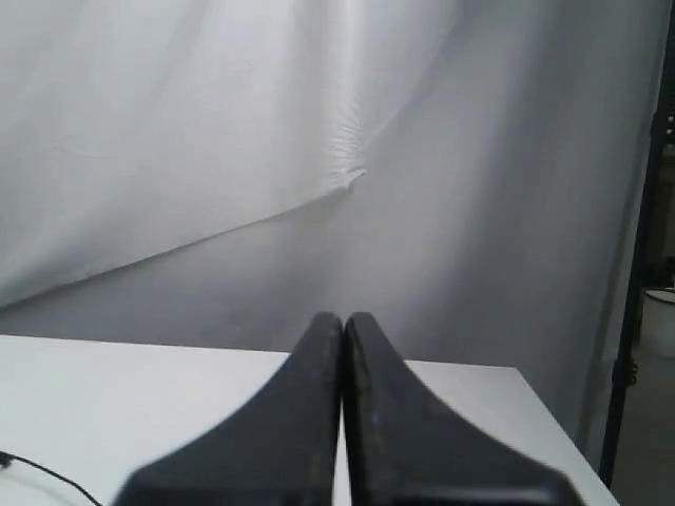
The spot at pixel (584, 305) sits ninety-two centimetres from the camera.
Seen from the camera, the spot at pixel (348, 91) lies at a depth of seventy-eight centimetres.
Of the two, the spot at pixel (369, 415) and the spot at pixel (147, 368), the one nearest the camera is the spot at pixel (369, 415).
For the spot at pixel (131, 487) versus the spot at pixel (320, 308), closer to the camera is the spot at pixel (131, 487).
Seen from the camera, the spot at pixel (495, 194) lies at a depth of eighty-six centimetres.
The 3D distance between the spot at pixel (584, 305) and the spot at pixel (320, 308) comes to forty-six centimetres.
